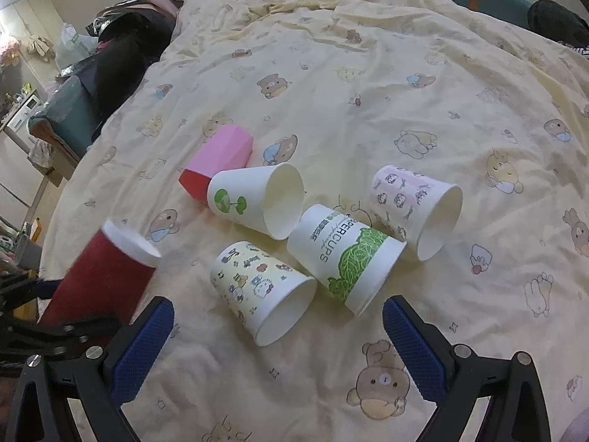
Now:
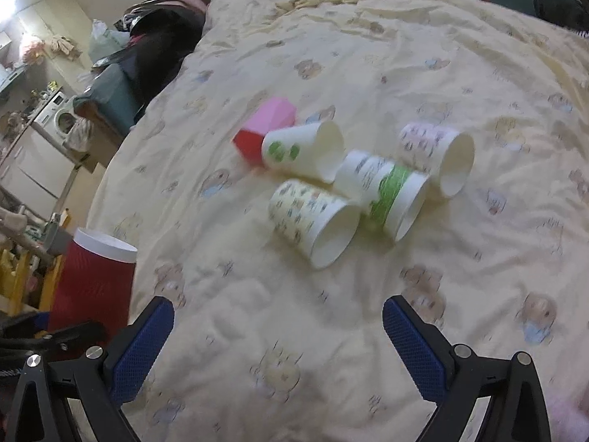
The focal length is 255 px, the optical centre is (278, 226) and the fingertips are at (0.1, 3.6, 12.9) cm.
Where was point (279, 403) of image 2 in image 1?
out of view
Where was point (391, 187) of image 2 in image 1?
[355, 263]
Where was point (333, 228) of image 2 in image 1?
[281, 309]
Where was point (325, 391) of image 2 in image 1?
out of view
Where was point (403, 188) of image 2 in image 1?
[370, 264]
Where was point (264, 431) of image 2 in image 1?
out of view
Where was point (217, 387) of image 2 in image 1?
out of view
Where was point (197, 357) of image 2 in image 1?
[151, 420]
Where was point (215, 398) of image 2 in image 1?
out of view
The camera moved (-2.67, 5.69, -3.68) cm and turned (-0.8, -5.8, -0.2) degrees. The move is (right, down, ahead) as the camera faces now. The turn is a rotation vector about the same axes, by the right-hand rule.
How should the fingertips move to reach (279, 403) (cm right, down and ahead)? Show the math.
Same point in image 1: out of view, so can't triangulate
Estimated depth ≈ 18.3 cm
Right of the camera ≈ 0.1 cm
Down from the camera ≈ 15.5 cm
Offset = (right, down, depth) − fingertips = (0.1, 15.5, 18.3) − (0.1, 3.6, 12.9) = (0.0, 11.9, 5.4) cm
Would closing now pinch that exact spot? no
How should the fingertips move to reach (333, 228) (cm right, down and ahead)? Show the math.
Same point in image 1: (281, 309)
Lens distortion: small
Without the rotation = (281, 309) rotated by (0.8, 5.8, 0.2) degrees = (307, 306)
Shift in y = 306 − 228 = 78 px
Pixels from centre = 306 − 226 = 80 px
Depth = (focal length × move down − pixels from centre × move ahead) ÷ shift = (255 × 5.69 − 80 × (-3.68)) ÷ 78 = (1450.95 − (-294.4)) ÷ 78 = 1745.35 ÷ 78 = 22.4 cm
Right of the camera = (x − centre x) × depth ÷ focal length = (333 − 278) × 22.4 ÷ 255 = 4.8 cm
Down from the camera = (y − centre y) × depth ÷ focal length = (228 − 226) × 22.4 ÷ 255 = 0.2 cm
Offset = (right, down, depth) − fingertips = (4.8, 0.2, 22.4) − (0.1, 3.6, 12.9) = (4.7, -3.4, 9.5) cm
Would closing now pinch that exact spot? no
